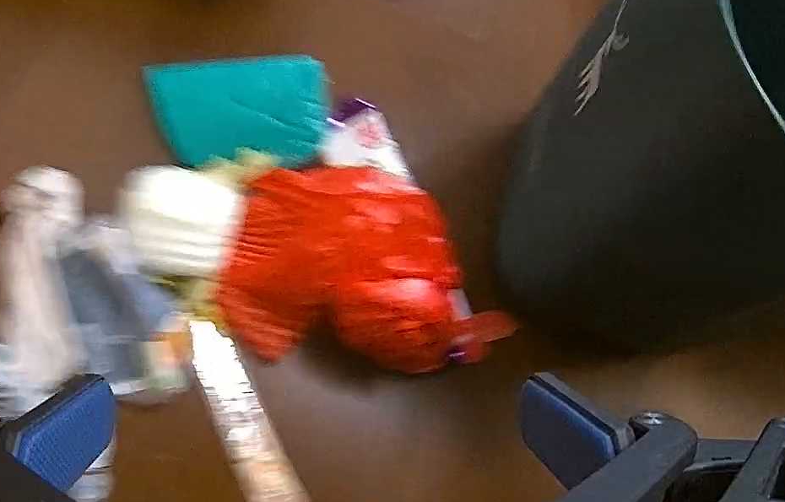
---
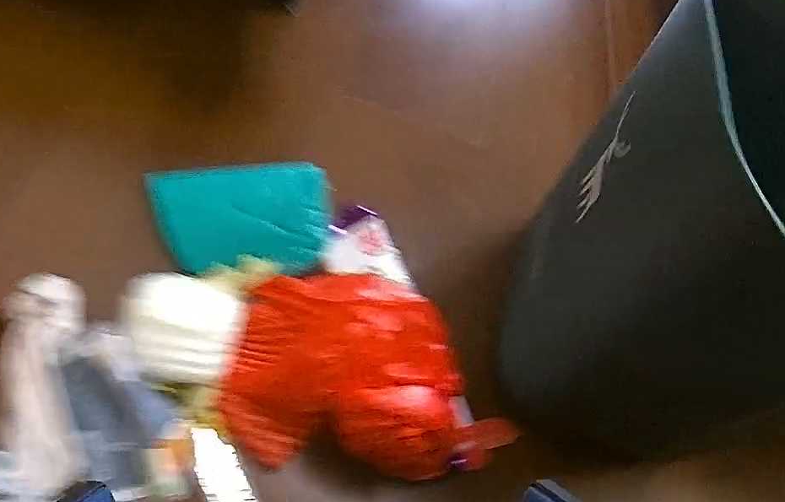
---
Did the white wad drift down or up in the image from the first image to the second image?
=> Down
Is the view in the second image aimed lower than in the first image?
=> No
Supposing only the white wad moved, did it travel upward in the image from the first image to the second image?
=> No
